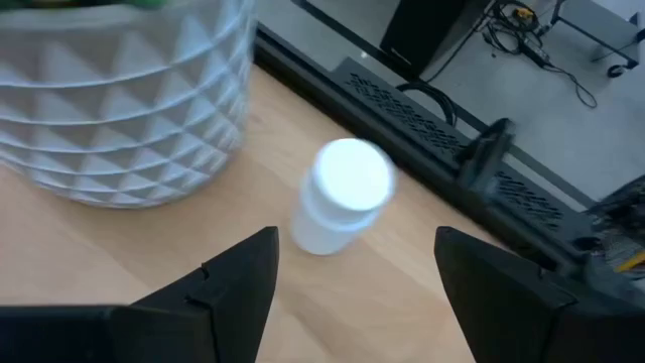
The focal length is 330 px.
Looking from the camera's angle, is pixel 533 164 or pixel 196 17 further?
pixel 533 164

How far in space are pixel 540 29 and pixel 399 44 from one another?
3.634 feet

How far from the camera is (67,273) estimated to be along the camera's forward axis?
161 millimetres

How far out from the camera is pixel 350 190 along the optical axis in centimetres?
13.9

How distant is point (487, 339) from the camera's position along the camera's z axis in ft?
0.254

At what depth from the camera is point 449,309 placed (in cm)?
20.3

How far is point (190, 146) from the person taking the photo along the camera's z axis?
0.480 ft

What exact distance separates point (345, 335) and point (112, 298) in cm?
12.3

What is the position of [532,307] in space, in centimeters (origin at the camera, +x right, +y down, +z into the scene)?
(4.0, 2.4, 6.2)

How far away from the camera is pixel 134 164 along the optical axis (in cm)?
13.6

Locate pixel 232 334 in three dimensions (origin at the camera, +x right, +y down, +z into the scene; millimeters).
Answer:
(-19, 32, 68)

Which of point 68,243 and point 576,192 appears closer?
point 68,243

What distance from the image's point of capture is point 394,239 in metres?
0.213

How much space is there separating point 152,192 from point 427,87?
3.885 feet

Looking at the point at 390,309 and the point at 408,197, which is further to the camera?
the point at 408,197

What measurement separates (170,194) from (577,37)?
268.2cm

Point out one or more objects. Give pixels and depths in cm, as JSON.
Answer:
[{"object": "plant pot", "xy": [120, 91], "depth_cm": 9.9}, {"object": "pill bottle", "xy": [341, 197], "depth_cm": 13.7}]

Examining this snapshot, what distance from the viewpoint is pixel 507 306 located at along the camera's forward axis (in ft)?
0.228
